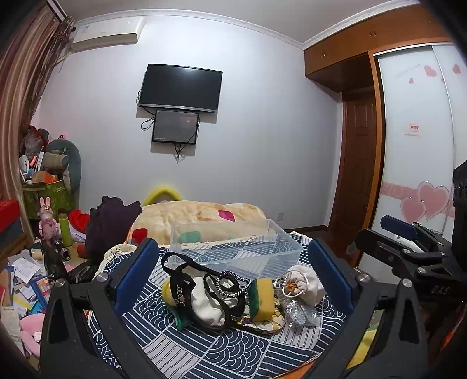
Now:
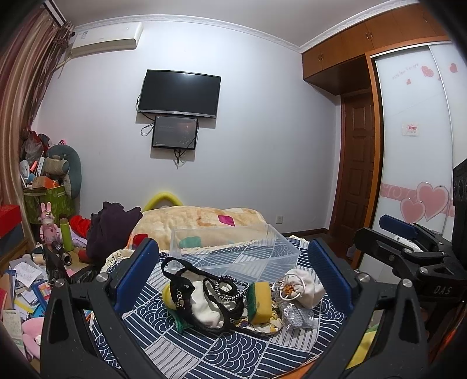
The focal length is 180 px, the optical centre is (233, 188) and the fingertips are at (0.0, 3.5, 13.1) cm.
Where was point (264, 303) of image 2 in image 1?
[267, 299]
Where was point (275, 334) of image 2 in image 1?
[277, 332]
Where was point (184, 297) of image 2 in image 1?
[185, 294]
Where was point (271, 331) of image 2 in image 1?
[273, 329]
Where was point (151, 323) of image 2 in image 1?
[151, 320]
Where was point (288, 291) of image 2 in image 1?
[291, 287]
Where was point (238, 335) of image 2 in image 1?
[240, 333]
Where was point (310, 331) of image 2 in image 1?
[313, 329]
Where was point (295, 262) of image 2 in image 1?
[297, 258]
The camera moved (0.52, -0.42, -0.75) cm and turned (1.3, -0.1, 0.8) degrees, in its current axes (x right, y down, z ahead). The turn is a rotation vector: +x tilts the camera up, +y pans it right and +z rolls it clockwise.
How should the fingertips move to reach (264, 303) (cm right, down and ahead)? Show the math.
Match in image 1: (267, 299)
Lens distortion: too large to triangulate
Depth by eye ≈ 22.5 cm
Right of the camera ≈ 4.6 cm
Down from the camera ≈ 17.1 cm
Offset = (right, down, depth) - fingertips = (4.6, 17.1, 22.5) - (0.0, 3.5, 13.1) = (4.6, 13.6, 9.4) cm
Is that point where the fingertips would close? no
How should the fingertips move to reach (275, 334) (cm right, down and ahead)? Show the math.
Match in image 1: (277, 332)
Lens distortion: too large to triangulate
Depth by eye ≈ 20.6 cm
Right of the camera ≈ 6.5 cm
Down from the camera ≈ 23.0 cm
Offset = (right, down, depth) - fingertips = (6.5, 23.0, 20.6) - (0.0, 3.5, 13.1) = (6.5, 19.5, 7.5) cm
Is that point where the fingertips would close? no
